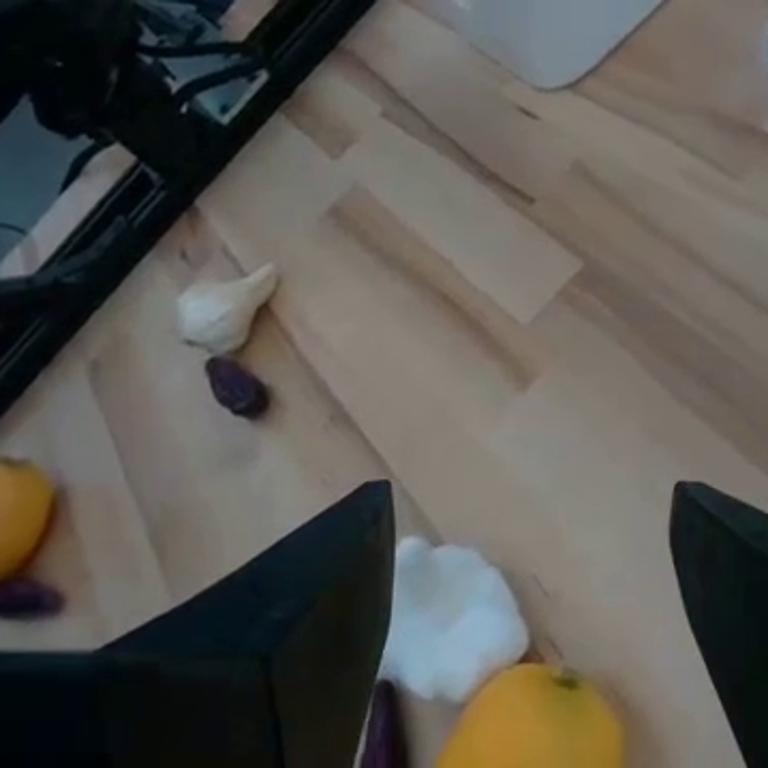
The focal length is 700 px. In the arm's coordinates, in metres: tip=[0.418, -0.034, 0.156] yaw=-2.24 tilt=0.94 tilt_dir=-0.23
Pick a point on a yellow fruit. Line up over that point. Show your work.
Yellow fruit: pixel (538, 719)
Where the gripper would land: (746, 630)
Offset right in the image: about -0.058 m
Offset up in the image: about -0.028 m
Image right, in the arm's axes = (cos(yaw), sin(yaw)) = (cos(-2.24), sin(-2.24)) = (-0.620, -0.784)
Image up, in the arm's axes = (-sin(yaw), cos(yaw)) = (0.784, -0.620)
Move = offset right * image right + offset up * image up = -0.058 * (-0.620, -0.784) + (-0.028) * (0.784, -0.620) = (0.014, 0.063) m
New position = tip + move = (0.418, -0.034) + (0.014, 0.063) = (0.432, 0.029) m
Length of the move = sqrt(0.014^2 + 0.063^2) = 0.065 m
Already lined up (within 0.02 m)? 0.065 >= 0.02, so no
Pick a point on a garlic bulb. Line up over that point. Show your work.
Garlic bulb: pixel (219, 302)
Where the gripper would land: (746, 630)
Offset right in the image: about -0.256 m
Offset up in the image: about 0.193 m
Image right, in the arm's axes = (cos(yaw), sin(yaw)) = (cos(-2.24), sin(-2.24)) = (-0.620, -0.784)
Image up, in the arm's axes = (-sin(yaw), cos(yaw)) = (0.784, -0.620)
Move = offset right * image right + offset up * image up = -0.256 * (-0.620, -0.784) + 0.193 * (0.784, -0.620) = (0.310, 0.081) m
New position = tip + move = (0.418, -0.034) + (0.310, 0.081) = (0.728, 0.047) m
Length of the move = sqrt(0.310^2 + 0.081^2) = 0.320 m
Already lined up (within 0.02 m)? 0.320 >= 0.02, so no
